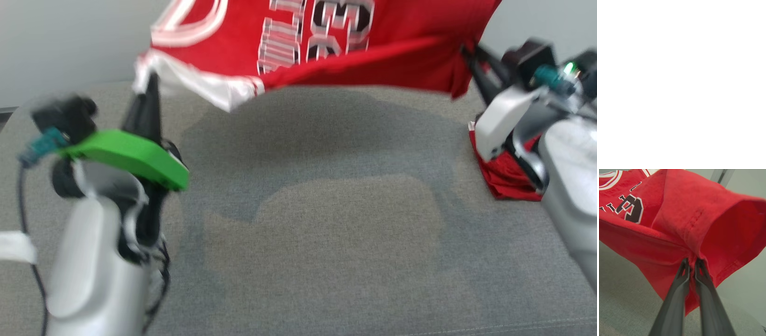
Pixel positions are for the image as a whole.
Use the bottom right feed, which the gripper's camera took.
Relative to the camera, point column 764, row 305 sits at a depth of 0.579 m.
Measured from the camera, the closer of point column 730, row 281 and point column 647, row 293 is point column 647, row 293.
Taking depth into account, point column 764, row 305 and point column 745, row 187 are 0.582 m apart.
